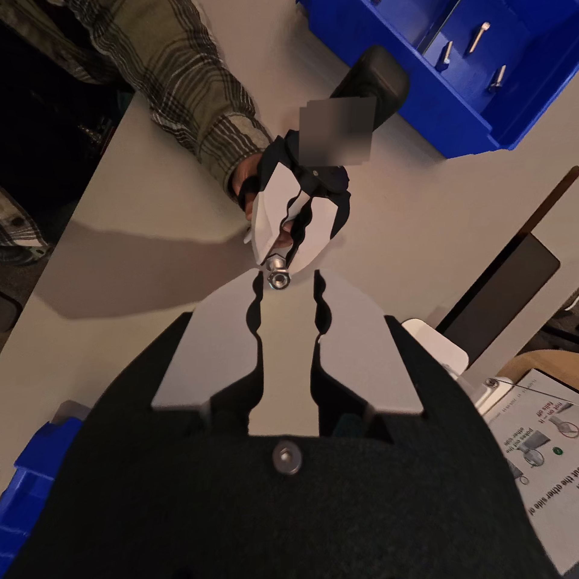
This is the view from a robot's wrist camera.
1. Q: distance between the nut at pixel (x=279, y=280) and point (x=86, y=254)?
approx 14.0 inches
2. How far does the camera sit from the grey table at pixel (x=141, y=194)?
Approximately 13.5 inches.
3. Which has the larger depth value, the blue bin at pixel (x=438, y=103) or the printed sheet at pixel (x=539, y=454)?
It's the blue bin.
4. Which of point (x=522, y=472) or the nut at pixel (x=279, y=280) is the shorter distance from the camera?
The nut at pixel (x=279, y=280), by the look of it.
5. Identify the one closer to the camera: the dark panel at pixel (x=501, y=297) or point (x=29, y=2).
Going with point (x=29, y=2).
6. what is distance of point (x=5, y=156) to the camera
11.2 inches or so.
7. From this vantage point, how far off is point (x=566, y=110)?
Roughly 14.5 inches.
